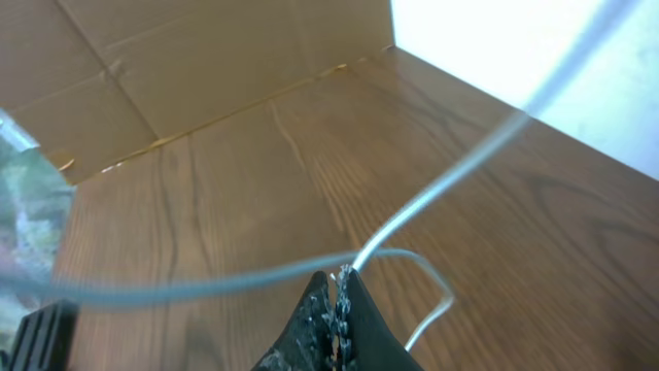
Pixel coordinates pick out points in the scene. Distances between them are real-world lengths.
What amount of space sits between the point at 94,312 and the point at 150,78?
0.46 meters

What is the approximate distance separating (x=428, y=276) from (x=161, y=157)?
24.16 inches

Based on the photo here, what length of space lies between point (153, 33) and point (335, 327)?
736 mm

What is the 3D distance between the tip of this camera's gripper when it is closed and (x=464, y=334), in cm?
29.1

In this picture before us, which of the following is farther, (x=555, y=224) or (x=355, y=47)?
(x=355, y=47)

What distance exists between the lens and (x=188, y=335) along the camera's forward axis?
40.1 cm

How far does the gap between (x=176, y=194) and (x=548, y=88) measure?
0.63 meters

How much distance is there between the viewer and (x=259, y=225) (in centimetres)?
50.4

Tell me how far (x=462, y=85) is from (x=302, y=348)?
2.188 feet

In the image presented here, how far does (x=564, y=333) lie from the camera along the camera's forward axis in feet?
1.00

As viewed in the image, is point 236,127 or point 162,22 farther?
point 236,127

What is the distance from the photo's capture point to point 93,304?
47.4cm

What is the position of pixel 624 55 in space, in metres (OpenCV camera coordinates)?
(0.331, -0.143, 0.368)

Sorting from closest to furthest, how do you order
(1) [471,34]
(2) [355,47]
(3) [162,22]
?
1. (1) [471,34]
2. (3) [162,22]
3. (2) [355,47]

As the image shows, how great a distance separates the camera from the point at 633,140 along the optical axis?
0.40 metres

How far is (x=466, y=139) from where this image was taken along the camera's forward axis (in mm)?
522

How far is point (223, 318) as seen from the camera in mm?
406

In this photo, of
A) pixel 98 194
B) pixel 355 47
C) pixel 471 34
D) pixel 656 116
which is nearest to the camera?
pixel 656 116

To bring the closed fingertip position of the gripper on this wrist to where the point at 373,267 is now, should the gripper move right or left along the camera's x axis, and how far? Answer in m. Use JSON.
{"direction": "right", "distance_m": 0.057}

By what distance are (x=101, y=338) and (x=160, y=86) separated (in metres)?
0.49

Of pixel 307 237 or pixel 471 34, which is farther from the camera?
pixel 471 34

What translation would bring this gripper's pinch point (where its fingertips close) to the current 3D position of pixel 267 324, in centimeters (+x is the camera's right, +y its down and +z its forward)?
(-6.9, 12.8, 29.2)

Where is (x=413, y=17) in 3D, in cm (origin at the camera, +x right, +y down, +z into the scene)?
(18.5, -35.5, 70.8)

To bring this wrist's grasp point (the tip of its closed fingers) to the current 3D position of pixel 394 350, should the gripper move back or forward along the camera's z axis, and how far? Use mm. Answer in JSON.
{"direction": "back", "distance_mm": 38}

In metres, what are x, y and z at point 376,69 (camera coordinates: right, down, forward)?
(0.114, -0.261, 0.764)

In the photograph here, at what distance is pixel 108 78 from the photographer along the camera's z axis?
658 millimetres

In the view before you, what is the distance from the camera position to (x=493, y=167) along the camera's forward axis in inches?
18.43
